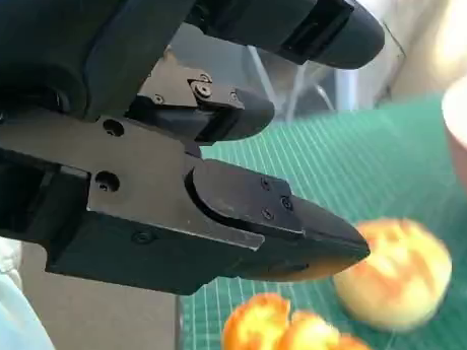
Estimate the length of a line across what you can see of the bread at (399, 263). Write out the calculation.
Real span ≈ 7.9 cm
Opposite edges: (371, 324), (418, 223)
Span in pixels = √((418 − 371)² + (324 − 223)²) = 111 px
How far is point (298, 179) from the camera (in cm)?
41.8
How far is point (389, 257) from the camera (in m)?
0.256
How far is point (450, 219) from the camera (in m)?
0.329
